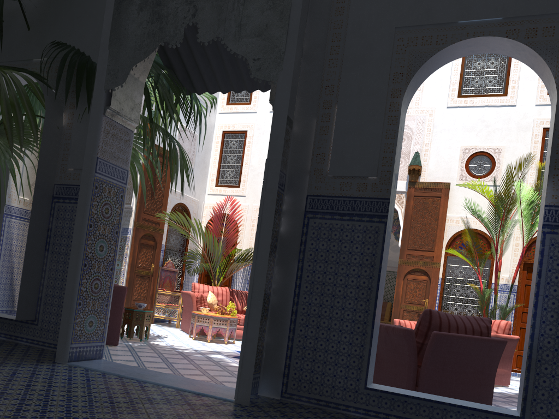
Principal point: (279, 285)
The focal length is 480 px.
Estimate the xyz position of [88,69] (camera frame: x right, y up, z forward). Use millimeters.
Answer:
(-1260, 1427, 3158)

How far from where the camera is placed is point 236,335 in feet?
20.6

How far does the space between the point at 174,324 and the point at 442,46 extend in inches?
233

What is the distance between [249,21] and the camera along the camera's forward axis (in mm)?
2451

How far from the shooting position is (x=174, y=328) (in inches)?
264

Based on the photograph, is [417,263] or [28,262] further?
[417,263]

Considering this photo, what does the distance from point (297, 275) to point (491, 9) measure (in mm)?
1593

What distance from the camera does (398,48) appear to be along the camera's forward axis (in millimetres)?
2452

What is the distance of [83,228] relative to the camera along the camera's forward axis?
276 centimetres

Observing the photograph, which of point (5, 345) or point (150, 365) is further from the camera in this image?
point (150, 365)

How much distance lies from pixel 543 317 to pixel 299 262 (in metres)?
1.18

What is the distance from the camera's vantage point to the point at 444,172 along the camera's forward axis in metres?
6.79

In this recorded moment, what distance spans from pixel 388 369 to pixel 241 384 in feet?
3.84

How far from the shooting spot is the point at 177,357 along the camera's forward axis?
13.4ft

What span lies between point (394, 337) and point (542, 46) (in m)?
1.71

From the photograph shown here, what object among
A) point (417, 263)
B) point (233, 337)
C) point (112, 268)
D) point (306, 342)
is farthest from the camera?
point (417, 263)

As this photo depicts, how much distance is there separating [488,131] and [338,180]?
5086 mm

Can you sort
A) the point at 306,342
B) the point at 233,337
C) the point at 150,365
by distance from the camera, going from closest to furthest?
the point at 306,342
the point at 150,365
the point at 233,337

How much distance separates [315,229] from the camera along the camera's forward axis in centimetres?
255

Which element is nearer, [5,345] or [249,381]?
[249,381]

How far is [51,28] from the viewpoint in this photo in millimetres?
3360

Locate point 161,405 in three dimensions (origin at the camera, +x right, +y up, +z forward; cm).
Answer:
(-52, -53, 211)

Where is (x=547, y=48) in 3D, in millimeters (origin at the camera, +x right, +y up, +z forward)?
(1230, 1086, 2197)
